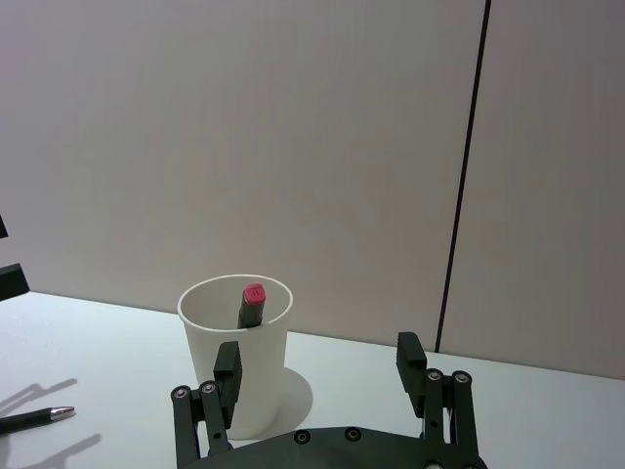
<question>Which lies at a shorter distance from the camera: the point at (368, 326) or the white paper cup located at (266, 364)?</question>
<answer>the white paper cup located at (266, 364)</answer>
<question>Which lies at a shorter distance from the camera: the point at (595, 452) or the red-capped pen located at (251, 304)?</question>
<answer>the red-capped pen located at (251, 304)</answer>
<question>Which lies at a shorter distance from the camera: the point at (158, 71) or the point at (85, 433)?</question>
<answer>the point at (85, 433)</answer>
